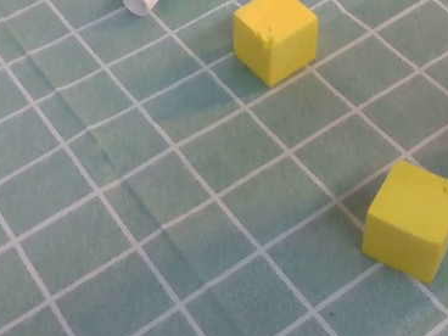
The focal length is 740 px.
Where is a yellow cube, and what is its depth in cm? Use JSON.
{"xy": [414, 214], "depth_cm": 33.0}
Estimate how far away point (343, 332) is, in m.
0.33
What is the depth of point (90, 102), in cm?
43.6
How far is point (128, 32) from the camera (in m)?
0.47
